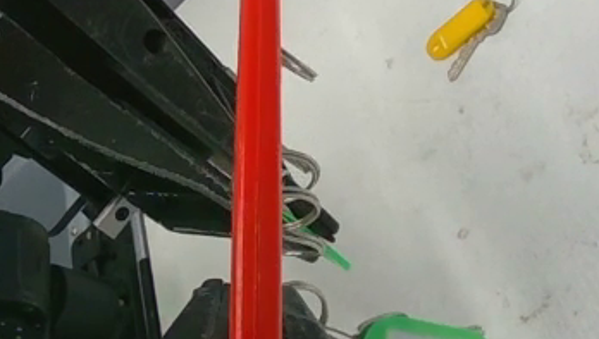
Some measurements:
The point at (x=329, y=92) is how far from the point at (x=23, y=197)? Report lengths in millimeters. 392 millimeters
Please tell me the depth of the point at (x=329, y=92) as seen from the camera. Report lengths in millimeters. 526 millimeters
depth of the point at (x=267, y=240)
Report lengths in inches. 3.5 inches
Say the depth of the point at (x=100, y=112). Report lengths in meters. 0.230 meters
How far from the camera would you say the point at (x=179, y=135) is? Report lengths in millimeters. 237 millimeters
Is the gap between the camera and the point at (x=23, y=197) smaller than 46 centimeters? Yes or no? No
